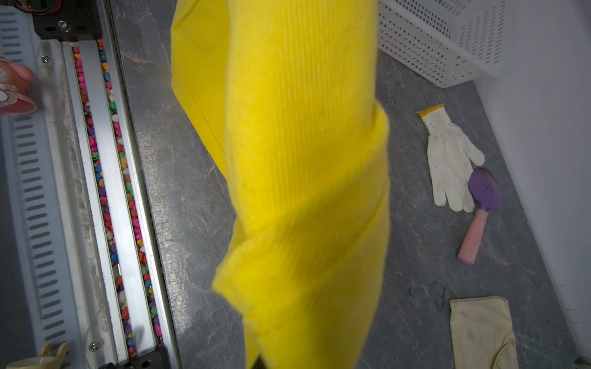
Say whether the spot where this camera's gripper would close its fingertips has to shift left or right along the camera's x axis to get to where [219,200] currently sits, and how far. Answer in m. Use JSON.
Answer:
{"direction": "left", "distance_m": 0.115}

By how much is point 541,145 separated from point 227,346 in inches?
26.79

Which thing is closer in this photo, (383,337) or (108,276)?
(108,276)

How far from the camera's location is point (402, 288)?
35.7 centimetres

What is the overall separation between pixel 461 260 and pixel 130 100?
61.1 cm

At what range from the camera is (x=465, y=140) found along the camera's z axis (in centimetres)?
44.4

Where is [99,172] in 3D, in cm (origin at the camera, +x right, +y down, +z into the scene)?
(-26.8, -0.9, 28.2)

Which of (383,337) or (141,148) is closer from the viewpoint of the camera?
(141,148)

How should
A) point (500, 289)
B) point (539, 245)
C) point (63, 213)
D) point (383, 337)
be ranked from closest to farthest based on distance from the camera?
point (63, 213)
point (383, 337)
point (500, 289)
point (539, 245)

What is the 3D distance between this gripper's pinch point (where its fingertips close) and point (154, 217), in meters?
0.27

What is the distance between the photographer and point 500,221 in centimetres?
44.1

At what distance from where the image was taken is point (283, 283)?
0.07 m

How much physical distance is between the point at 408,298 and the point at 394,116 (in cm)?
31.5

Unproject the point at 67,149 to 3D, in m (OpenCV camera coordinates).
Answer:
(-0.303, -0.037, 0.273)

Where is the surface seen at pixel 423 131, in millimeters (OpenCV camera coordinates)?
(263, -93, 429)

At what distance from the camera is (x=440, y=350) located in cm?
35.5

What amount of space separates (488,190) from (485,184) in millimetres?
11

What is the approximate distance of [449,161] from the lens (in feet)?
1.39

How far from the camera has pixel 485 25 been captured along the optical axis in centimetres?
44.5

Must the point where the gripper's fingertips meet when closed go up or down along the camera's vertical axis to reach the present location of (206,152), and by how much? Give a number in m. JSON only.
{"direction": "up", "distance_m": 0.090}

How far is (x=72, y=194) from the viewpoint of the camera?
0.27 meters

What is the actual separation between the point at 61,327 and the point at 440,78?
0.70m

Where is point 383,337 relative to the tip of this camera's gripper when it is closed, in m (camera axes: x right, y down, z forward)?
(0.140, 0.187, 0.239)

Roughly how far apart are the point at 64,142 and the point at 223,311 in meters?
0.30

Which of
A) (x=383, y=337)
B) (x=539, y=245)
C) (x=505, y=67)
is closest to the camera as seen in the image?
(x=383, y=337)

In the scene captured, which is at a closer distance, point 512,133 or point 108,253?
point 108,253

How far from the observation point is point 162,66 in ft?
1.05
